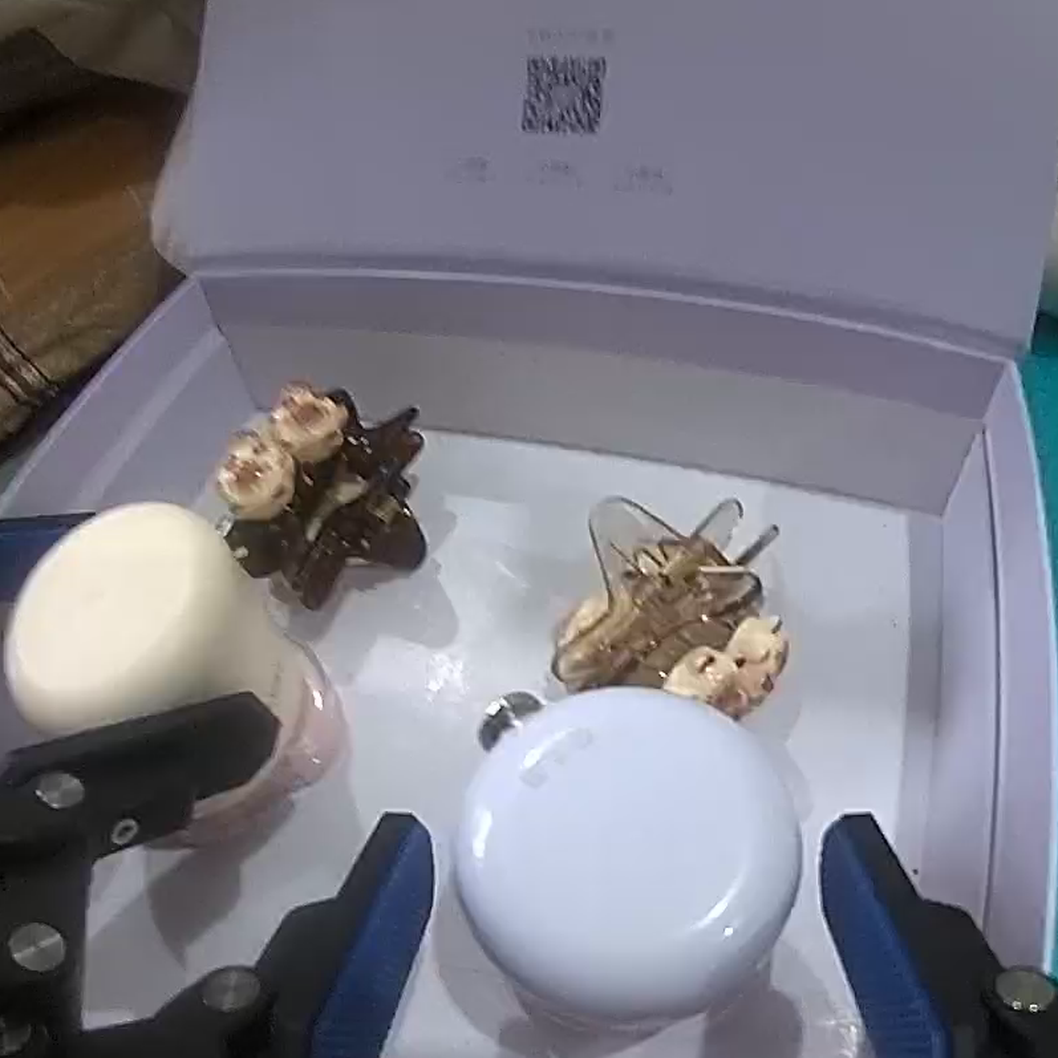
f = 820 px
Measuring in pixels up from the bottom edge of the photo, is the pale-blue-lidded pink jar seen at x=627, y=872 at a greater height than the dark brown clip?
No.
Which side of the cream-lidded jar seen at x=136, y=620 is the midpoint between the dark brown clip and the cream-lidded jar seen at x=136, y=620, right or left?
Right.
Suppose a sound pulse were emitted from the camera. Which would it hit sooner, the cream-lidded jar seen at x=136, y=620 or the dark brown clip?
The cream-lidded jar.
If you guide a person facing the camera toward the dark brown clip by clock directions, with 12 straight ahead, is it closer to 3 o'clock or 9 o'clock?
3 o'clock.
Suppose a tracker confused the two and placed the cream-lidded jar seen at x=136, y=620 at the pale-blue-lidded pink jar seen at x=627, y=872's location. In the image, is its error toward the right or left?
Right.
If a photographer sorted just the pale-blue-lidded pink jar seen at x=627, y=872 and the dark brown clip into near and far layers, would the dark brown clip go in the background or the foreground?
The background.
